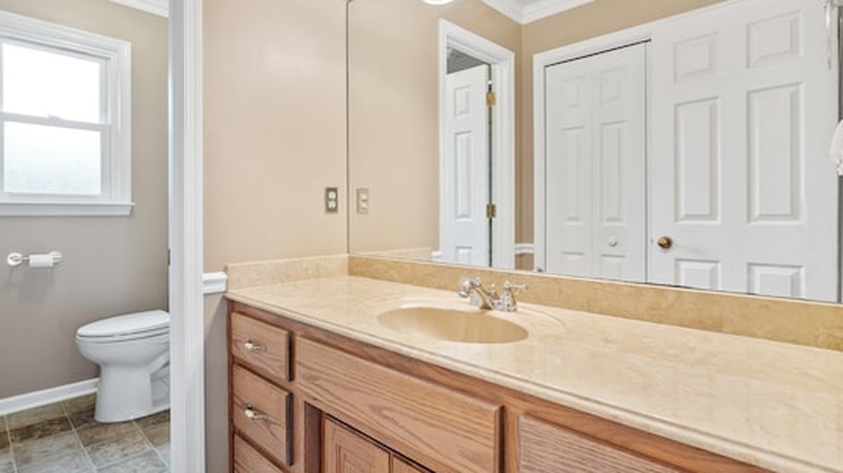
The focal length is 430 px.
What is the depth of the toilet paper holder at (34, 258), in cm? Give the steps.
Opposite edges: (5, 260), (61, 259)
Real size ≈ 30.0 cm
Apparent size = √((61 − 5)² + (260 − 259)²) = 56 px
Depth = focal length × real size ÷ apparent size = 430 × 30.0 ÷ 56 = 230.4 cm
